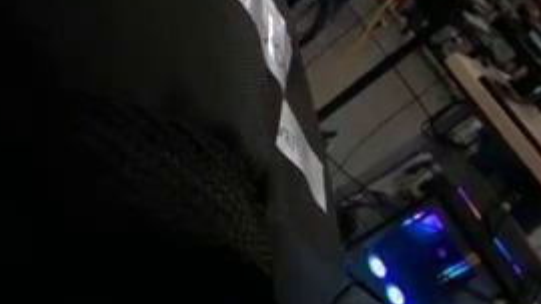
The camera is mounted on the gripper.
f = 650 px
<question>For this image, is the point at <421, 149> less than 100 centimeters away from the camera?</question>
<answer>Nope.</answer>
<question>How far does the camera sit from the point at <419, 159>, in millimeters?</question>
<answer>3102 millimeters.</answer>
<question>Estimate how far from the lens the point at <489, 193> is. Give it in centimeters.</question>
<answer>291.9 centimeters.</answer>
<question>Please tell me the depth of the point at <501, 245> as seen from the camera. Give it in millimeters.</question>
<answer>2738 millimeters.</answer>
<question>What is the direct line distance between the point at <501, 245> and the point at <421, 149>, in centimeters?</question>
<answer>54.2 centimeters.</answer>
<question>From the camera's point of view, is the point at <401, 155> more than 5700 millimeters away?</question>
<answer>Nope.</answer>
